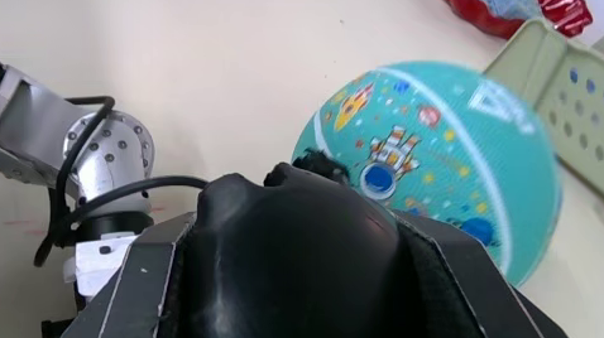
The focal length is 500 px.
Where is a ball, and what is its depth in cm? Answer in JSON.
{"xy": [436, 143], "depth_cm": 25.8}
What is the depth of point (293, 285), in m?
0.073
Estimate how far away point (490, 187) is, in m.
0.252
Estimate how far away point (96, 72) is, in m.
0.473
